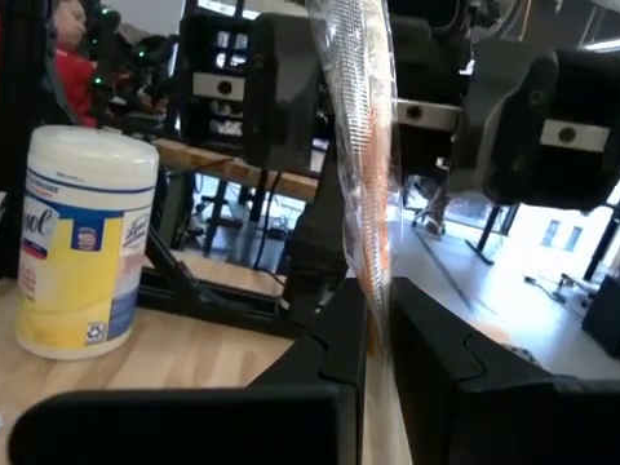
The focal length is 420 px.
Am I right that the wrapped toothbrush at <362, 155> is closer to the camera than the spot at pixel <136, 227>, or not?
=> Yes.
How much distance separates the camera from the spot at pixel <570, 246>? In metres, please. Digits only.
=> 4.606
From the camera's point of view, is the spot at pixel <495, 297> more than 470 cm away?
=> No.
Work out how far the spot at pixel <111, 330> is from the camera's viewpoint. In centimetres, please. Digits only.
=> 43.6
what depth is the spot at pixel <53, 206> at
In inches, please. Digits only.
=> 14.6
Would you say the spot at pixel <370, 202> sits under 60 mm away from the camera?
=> No.
